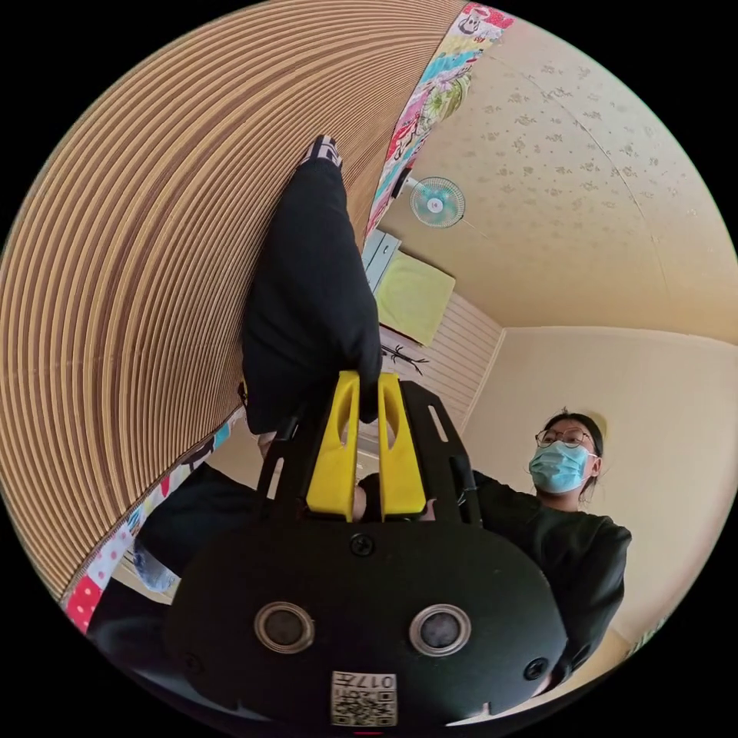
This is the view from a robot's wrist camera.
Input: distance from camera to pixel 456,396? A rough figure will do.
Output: Approximately 3.36 metres
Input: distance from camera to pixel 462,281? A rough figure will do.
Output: Approximately 2.57 metres
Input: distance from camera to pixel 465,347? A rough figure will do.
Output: Approximately 3.23 metres
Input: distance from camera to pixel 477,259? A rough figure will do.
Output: Approximately 1.99 metres
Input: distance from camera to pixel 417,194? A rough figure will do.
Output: Approximately 1.19 metres
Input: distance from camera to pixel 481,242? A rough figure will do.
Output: Approximately 1.70 metres
